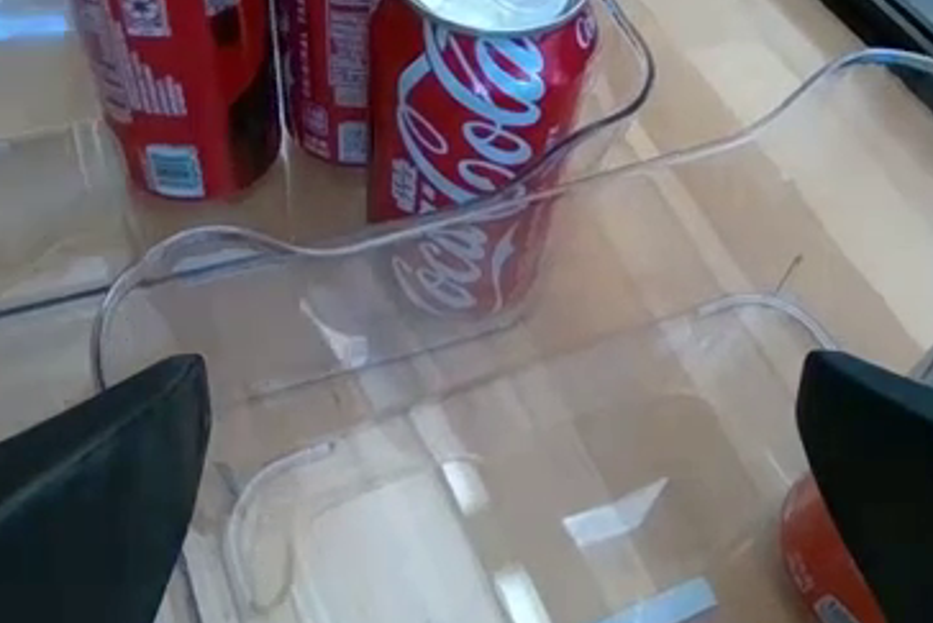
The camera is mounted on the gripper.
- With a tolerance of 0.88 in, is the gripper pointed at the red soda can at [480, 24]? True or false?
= false
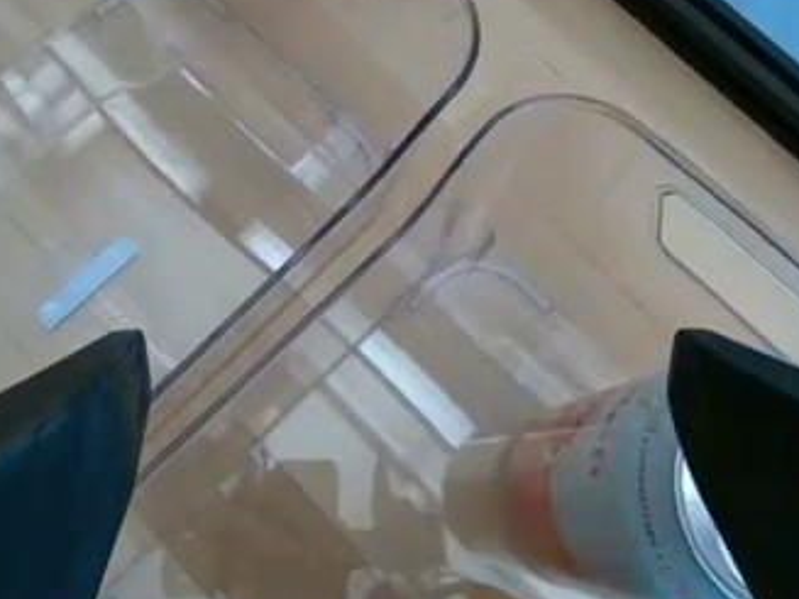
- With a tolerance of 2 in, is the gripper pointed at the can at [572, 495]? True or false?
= false
